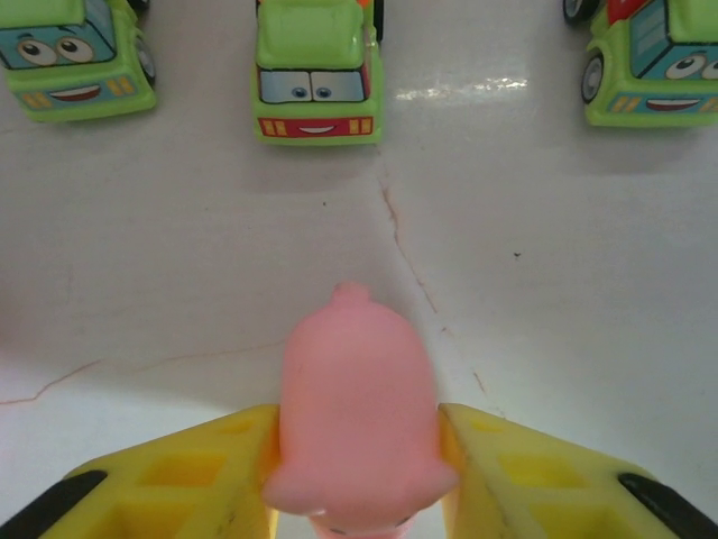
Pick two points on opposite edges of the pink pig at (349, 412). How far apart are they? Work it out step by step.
Real span ≈ 3.0 cm
Opposite edges: (280, 401), (438, 426)
Span in the image = √((438 - 280)² + (426 - 401)²) = 160 px
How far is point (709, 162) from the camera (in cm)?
10.5
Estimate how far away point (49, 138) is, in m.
0.111
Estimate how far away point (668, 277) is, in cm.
10.1
